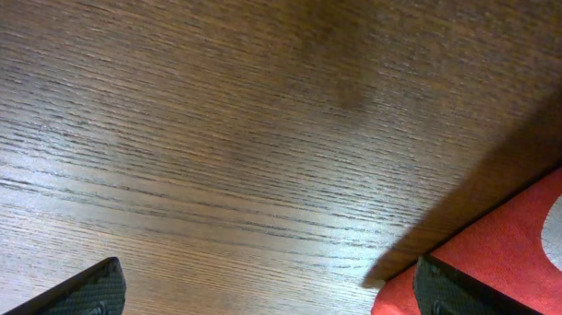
Along the gripper's pointing direction, the lettered red cloth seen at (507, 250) lies ahead of the fingertips by 23 mm.
Relative to my fingers, the lettered red cloth is on my right.
